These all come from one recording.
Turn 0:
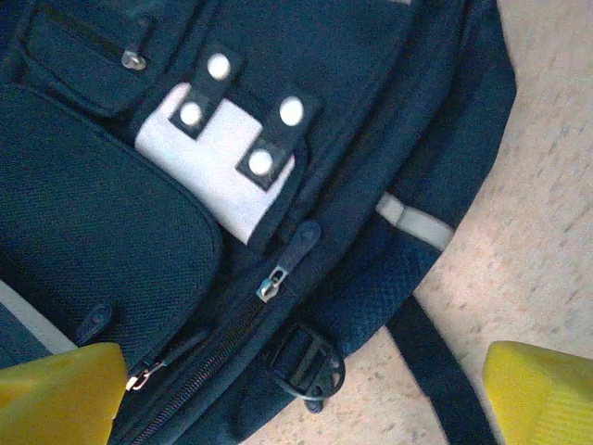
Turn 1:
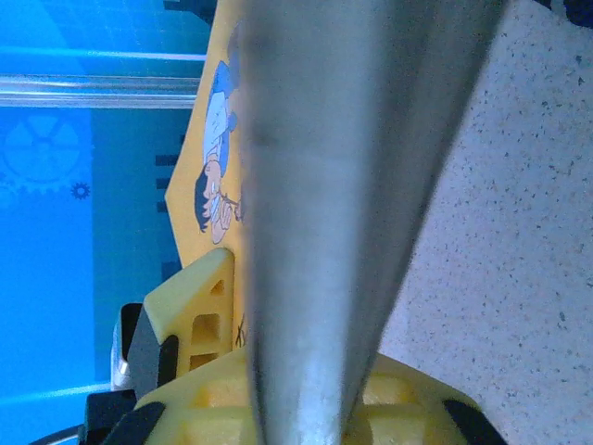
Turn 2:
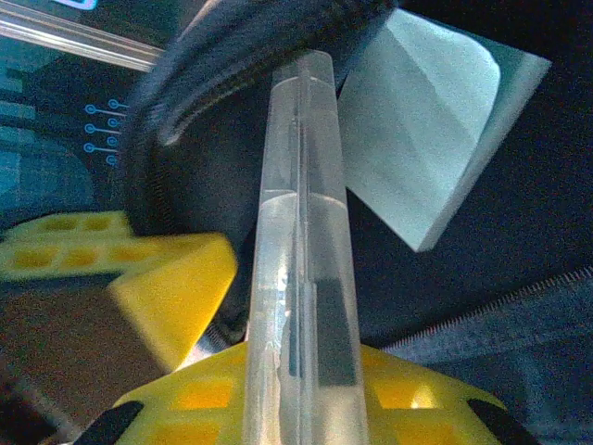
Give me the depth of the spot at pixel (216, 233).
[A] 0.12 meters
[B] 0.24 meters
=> A
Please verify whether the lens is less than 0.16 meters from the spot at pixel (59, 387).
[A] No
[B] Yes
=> B
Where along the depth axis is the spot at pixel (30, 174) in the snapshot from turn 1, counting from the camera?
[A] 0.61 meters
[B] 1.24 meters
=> A
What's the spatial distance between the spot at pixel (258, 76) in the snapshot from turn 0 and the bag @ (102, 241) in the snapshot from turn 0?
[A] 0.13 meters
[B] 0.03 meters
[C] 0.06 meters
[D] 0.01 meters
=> A
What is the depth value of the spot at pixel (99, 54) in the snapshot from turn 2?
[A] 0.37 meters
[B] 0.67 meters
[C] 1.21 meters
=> B
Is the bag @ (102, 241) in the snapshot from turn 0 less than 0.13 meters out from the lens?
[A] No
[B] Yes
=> A
